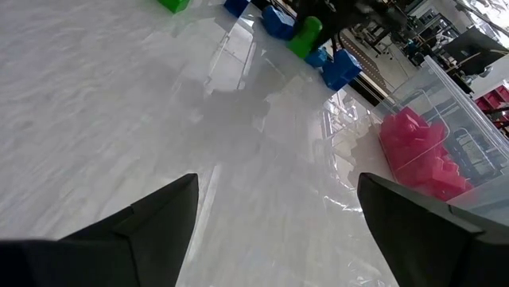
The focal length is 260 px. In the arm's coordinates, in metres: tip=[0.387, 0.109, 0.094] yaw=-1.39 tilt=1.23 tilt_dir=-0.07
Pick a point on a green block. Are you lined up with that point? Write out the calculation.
Green block: pixel (301, 43)
Spot straight below the gripper: (181, 263)
Offset right in the picture ≈ 0.128 m
Offset up in the picture ≈ 0.410 m
Picture right, in the arm's axes = (cos(yaw), sin(yaw)) = (cos(-1.39), sin(-1.39)) = (0.180, -0.984)
Picture up, in the arm's axes = (-sin(yaw), cos(yaw)) = (0.984, 0.180)
Move = offset right × picture right + offset up × picture up = 0.128 × (0.180, -0.984) + 0.410 × (0.984, 0.180) = (0.426, -0.052) m
New position = tip + move = (0.387, 0.109) + (0.426, -0.052) = (0.813, 0.057) m
Length of the move = √(0.426² + (-0.052)²) = 0.429 m
Lined up (within 0.02 m)? 0.429 ≥ 0.02, so no
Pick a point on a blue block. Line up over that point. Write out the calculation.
Blue block: pixel (342, 70)
Spot straight below the gripper: (181, 263)
Offset right in the picture ≈ 0.210 m
Offset up in the picture ≈ 0.372 m
Picture right, in the arm's axes = (cos(yaw), sin(yaw)) = (cos(-1.39), sin(-1.39)) = (0.180, -0.984)
Picture up, in the arm's axes = (-sin(yaw), cos(yaw)) = (0.984, 0.180)
Move = offset right × picture right + offset up × picture up = 0.210 × (0.180, -0.984) + 0.372 × (0.984, 0.180) = (0.404, -0.140) m
New position = tip + move = (0.387, 0.109) + (0.404, -0.140) = (0.791, -0.031) m
Length of the move = √(0.404² + (-0.140)²) = 0.428 m
Lined up before moving (within 0.02 m)? 0.428 ≥ 0.02, so no
